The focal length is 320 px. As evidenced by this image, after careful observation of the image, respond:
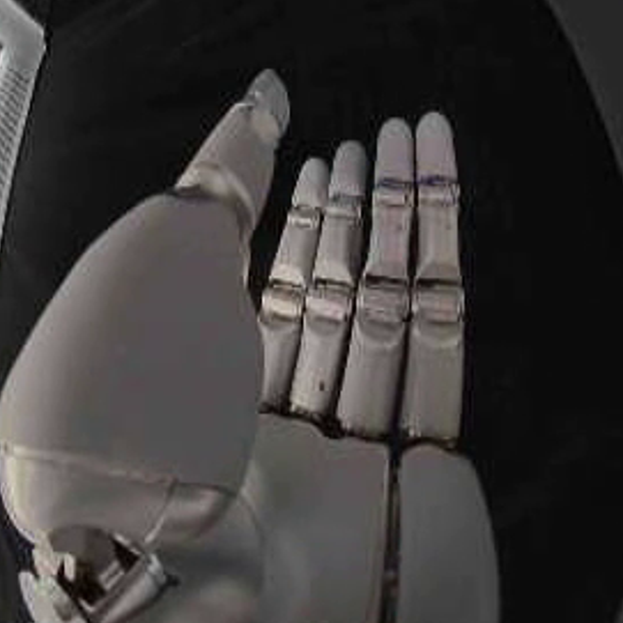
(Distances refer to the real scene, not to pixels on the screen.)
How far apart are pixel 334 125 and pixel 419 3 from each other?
31.0 centimetres

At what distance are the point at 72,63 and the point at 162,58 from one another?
52.1 centimetres

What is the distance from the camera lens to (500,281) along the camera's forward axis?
49.1 centimetres

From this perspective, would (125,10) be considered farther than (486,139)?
Yes

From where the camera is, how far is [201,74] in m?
0.628

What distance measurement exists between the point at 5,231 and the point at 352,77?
1.262 m

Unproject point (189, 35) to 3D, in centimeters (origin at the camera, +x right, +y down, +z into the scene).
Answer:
(-29.9, -58.5, 64.6)

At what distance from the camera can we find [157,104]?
649 millimetres

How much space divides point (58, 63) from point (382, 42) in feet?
4.046

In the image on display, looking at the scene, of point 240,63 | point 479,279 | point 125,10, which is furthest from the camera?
point 125,10

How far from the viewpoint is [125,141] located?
2.172 ft

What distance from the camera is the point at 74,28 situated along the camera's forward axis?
786mm

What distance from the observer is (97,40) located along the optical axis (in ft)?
2.421

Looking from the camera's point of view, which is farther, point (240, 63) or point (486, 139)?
point (240, 63)

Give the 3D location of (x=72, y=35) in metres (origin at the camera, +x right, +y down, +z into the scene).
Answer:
(-0.930, -0.881, 0.787)

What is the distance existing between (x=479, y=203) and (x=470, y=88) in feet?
0.599

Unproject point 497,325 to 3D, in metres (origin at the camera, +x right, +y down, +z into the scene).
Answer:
(0.308, 0.029, 0.489)

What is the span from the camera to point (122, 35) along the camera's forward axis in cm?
70.9

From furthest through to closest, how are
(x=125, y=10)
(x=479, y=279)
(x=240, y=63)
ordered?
1. (x=125, y=10)
2. (x=240, y=63)
3. (x=479, y=279)

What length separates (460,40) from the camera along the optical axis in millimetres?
512

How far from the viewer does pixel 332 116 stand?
56.2 cm

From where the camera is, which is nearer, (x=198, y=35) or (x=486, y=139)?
(x=486, y=139)

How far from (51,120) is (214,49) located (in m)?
0.707
